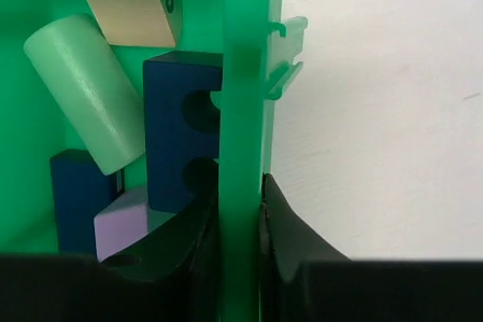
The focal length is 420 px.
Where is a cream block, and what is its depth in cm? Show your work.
Position in the image: (126, 5)
Edge pixels: (90, 7), (181, 5)
Size in the image = √((181 - 90)² + (7 - 5)²) = 91 px
Physical size ≈ 3.4 cm
Distance = focal length × physical size / size in the image = 420 × 3.4 / 91 = 15.7 cm
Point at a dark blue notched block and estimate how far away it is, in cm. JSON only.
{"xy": [174, 127], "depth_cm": 15.2}
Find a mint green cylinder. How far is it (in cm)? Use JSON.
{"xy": [85, 87], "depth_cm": 15.5}
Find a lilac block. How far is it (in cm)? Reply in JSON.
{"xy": [126, 223], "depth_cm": 17.2}
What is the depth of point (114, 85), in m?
0.162
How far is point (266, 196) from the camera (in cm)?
11.9
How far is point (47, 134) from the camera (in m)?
0.183
